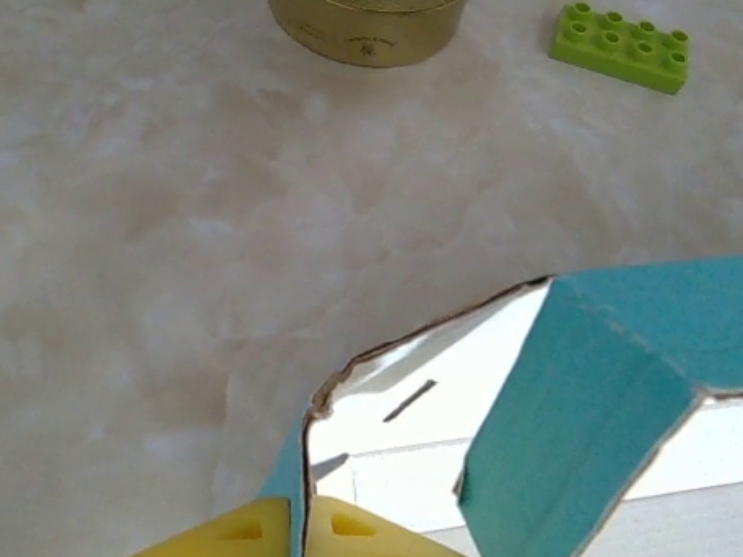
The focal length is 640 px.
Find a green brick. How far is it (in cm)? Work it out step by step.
Location: (634, 52)
Endpoints: (557, 28), (686, 66)
Size in pixels = sqrt((686 - 557)**2 + (66 - 28)**2) = 134 px
True size ~ 6.2 cm
Depth = focal length * true size / size in pixels = 640 * 6.2 / 134 = 29.6 cm
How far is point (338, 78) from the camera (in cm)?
29.4
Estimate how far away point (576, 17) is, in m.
0.311
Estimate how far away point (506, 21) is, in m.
0.323
